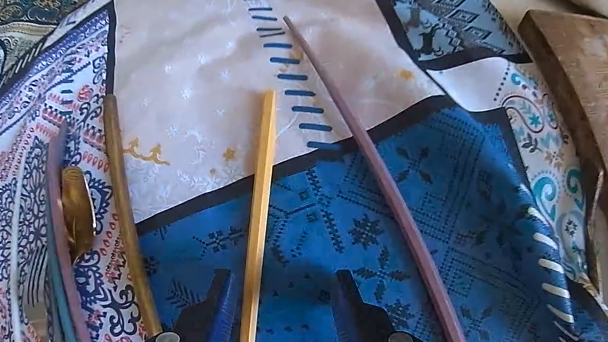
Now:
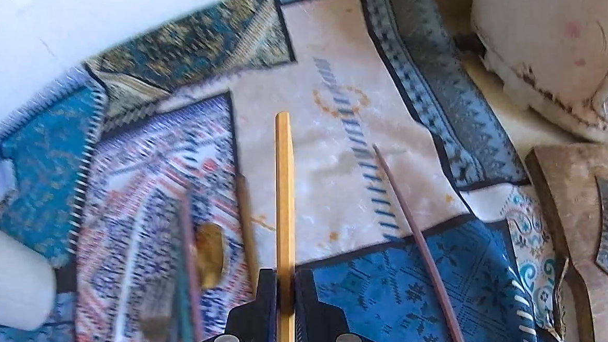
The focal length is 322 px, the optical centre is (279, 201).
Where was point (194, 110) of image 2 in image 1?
[76, 36]
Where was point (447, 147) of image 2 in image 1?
[398, 9]
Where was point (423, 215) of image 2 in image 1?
[369, 104]
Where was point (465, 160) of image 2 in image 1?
[429, 24]
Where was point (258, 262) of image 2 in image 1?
[132, 209]
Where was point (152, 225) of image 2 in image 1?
[31, 183]
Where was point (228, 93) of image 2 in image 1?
[110, 4]
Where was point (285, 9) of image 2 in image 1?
out of view
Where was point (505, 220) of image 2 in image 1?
[503, 109]
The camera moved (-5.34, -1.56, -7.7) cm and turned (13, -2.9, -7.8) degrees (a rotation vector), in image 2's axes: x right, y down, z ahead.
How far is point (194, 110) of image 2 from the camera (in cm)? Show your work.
Match in image 1: (76, 36)
Lens distortion: too large to triangulate
Depth ≈ 31.5 cm
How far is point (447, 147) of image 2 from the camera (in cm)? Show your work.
Match in image 1: (398, 9)
Lens distortion: too large to triangulate
Depth ≈ 23.1 cm
